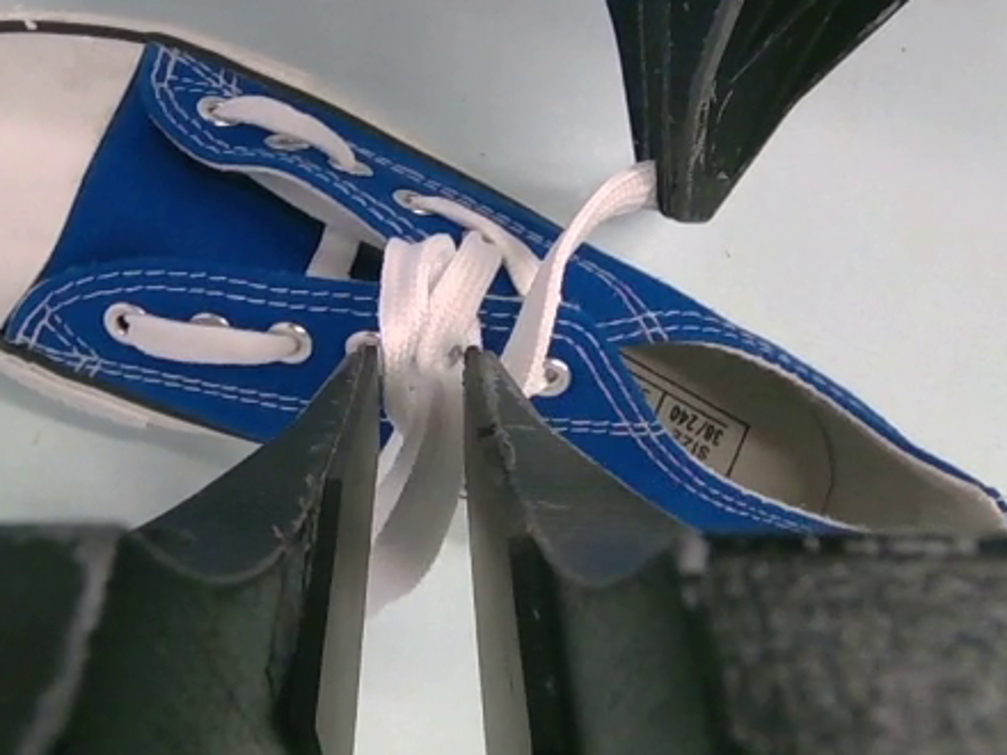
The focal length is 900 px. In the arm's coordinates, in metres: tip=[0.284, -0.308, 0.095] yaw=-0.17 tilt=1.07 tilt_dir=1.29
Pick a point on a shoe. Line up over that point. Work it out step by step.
Shoe: pixel (138, 216)
Where the gripper would land: (415, 376)
Gap right in the image ≈ -0.051 m
Gap up in the image ≈ 0.034 m
Image right, in the arm's axes = (cos(yaw), sin(yaw)) = (cos(-0.17), sin(-0.17)) = (0.986, -0.169)
Image up, in the arm's axes = (-sin(yaw), cos(yaw)) = (0.169, 0.986)
Move = gap right × image right + gap up × image up = -0.051 × (0.986, -0.169) + 0.034 × (0.169, 0.986) = (-0.045, 0.042) m
Goal = tip + move = (0.284, -0.308) + (-0.045, 0.042) = (0.239, -0.266) m
Distance to move = √((-0.045)² + 0.042²) = 0.062 m
Lined up before moving (within 0.02 m)? 0.062 ≥ 0.02, so no
